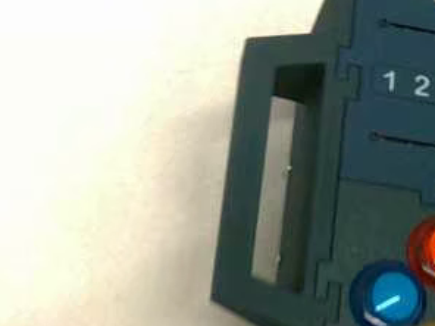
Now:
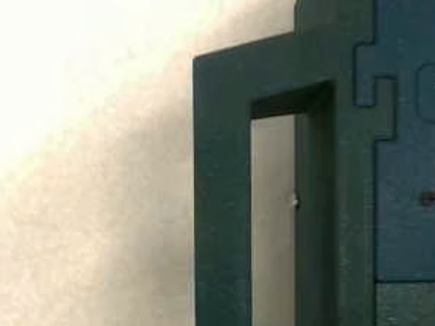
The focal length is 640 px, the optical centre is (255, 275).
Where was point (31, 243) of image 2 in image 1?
[105, 176]
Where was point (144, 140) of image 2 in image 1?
[193, 122]
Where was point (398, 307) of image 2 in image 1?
[352, 195]
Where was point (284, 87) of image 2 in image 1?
[296, 62]
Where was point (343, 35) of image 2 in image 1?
[333, 41]
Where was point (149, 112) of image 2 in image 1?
[199, 105]
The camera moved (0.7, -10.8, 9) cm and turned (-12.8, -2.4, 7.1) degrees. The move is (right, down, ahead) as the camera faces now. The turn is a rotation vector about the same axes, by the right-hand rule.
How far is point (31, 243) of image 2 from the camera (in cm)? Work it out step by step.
In image 1: (105, 176)
Lens distortion: small
Without the rotation = (105, 176) rotated by (12.8, 2.4, -7.1) degrees = (104, 43)
Shift in y = 43 - 243 = -200 px
Pixels from centre = 43 - 275 = -232 px
Depth = (focal length × move down - pixels from centre × move ahead) / shift = (640 × (-10.8) - (-232) × 9) / (-200) = (-6912 - (-2088)) / (-200) = -4824 / (-200) = 24.1 cm
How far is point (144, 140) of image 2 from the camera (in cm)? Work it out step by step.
In image 1: (193, 122)
Lens distortion: small
Without the rotation = (193, 122) rotated by (12.8, 2.4, -7.1) degrees = (187, -31)
Shift in y = -31 - 140 = -171 px
Pixels from centre = -31 - 275 = -306 px
Depth = (focal length × move down - pixels from centre × move ahead) / shift = (640 × (-10.8) - (-306) × 9) / (-171) = (-6912 - (-2754)) / (-171) = -4158 / (-171) = 24.3 cm
